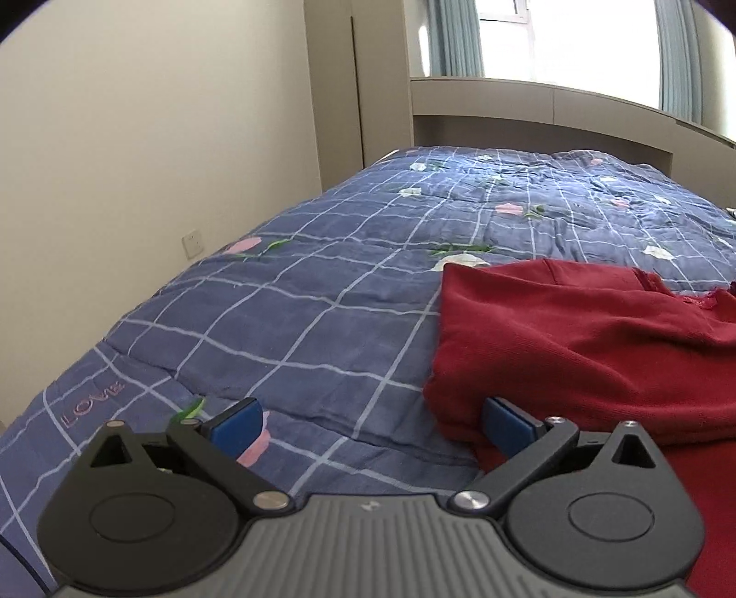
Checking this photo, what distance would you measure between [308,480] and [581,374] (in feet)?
0.441

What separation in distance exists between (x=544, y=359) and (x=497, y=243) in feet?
0.716

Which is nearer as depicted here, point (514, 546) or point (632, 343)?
point (514, 546)

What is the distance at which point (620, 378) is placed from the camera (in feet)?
0.443

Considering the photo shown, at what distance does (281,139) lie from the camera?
1.447 meters

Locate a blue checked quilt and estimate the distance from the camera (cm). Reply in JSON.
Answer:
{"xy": [299, 313], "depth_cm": 24.6}

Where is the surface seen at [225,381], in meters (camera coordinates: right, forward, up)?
(-0.090, 0.193, -0.038)

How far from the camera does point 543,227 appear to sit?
1.240ft

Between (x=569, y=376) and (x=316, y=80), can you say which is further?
(x=316, y=80)

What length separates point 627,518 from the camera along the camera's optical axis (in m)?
0.043

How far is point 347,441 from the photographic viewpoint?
152 millimetres

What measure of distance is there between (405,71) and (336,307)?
64.97 inches

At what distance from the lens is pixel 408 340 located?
21.7cm

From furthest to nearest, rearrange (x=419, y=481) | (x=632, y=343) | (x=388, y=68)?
(x=388, y=68)
(x=632, y=343)
(x=419, y=481)

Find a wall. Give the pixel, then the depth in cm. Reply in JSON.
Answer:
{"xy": [115, 161], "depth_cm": 74.7}

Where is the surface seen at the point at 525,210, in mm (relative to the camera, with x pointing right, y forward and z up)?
(218, 436, 154)

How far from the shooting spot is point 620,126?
111.1 cm

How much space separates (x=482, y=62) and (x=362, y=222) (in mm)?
1894

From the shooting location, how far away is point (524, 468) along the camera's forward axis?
70 millimetres
